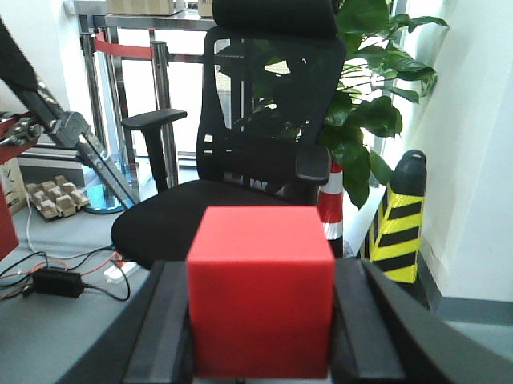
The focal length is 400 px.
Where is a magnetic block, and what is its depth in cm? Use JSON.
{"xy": [260, 262], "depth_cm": 8.0}
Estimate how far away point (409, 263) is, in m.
1.409
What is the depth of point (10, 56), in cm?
95.2
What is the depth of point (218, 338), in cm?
8.7
